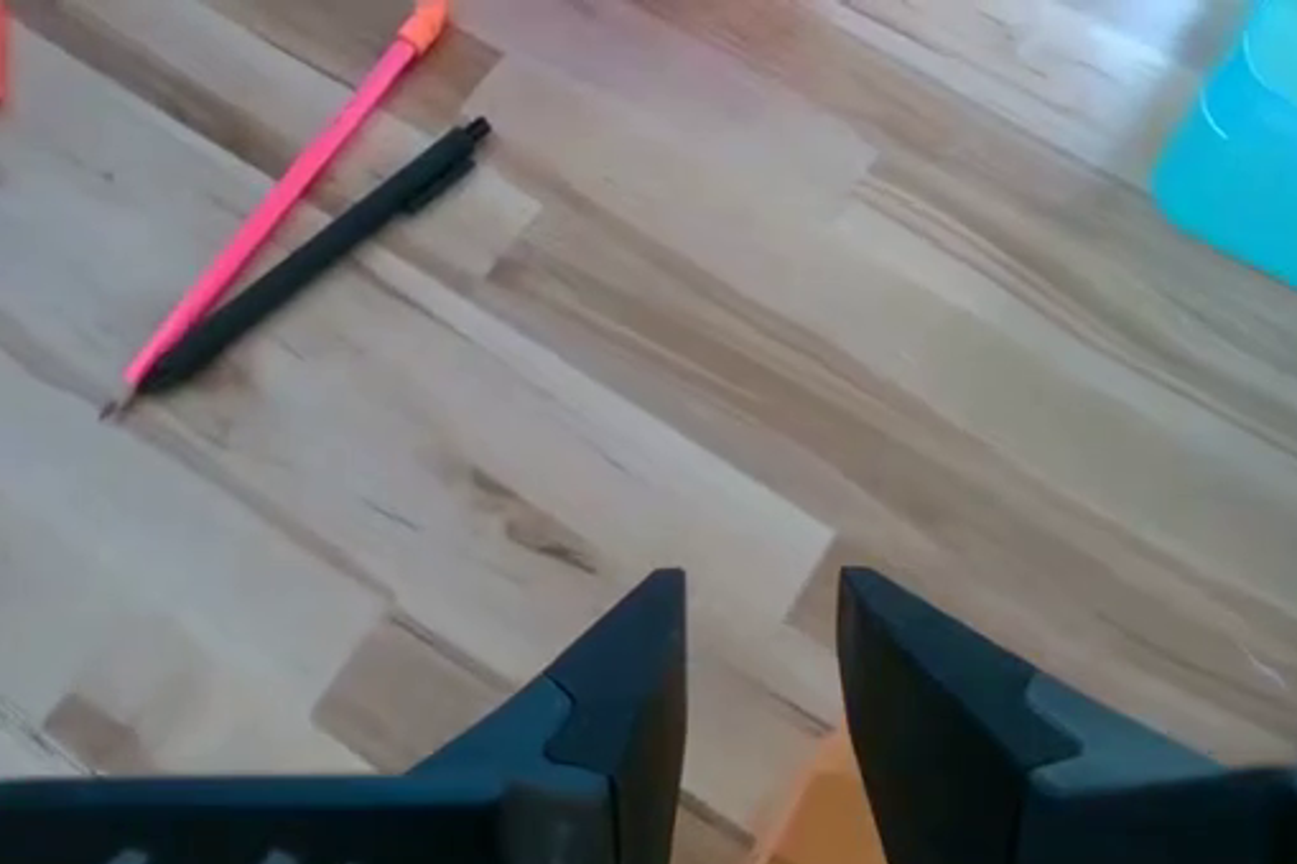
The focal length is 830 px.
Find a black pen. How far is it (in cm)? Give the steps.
Location: (442, 164)
Opposite edges: (114, 414), (487, 130)
Size in the image = sqrt((487 - 114)**2 + (414 - 130)**2) = 469 px
Physical size ~ 15.6 cm
Distance = focal length * physical size / size in the image = 830 * 15.6 / 469 = 27.6 cm
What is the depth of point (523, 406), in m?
0.268
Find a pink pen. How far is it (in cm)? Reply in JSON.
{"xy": [380, 75], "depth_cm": 29.9}
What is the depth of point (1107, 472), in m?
0.263
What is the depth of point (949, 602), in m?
0.251
